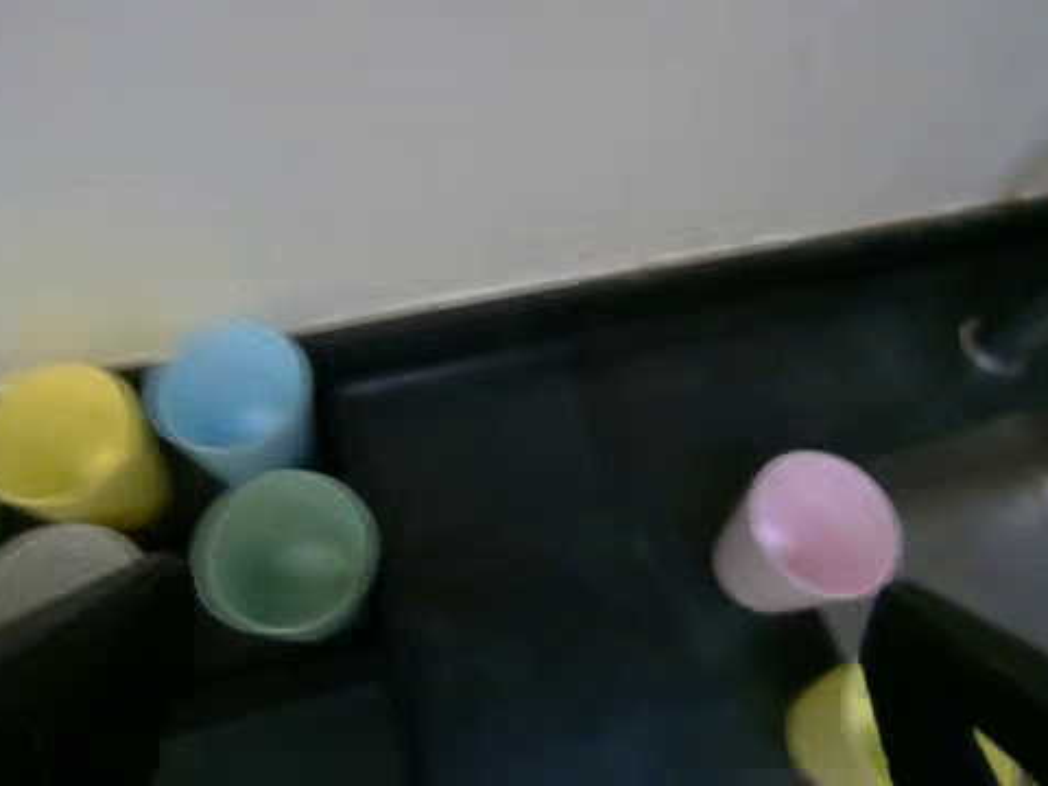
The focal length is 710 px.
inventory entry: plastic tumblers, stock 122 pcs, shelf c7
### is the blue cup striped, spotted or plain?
plain

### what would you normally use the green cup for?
holding drinks

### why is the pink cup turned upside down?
it isn't, its open end faces up

### What's the depth of the pink cup at (808, 531) in this frame in cm?
39 cm

### Find the true width of the pink cup at (808, 531). Answer in cm.
9 cm

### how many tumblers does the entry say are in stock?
122 pcs

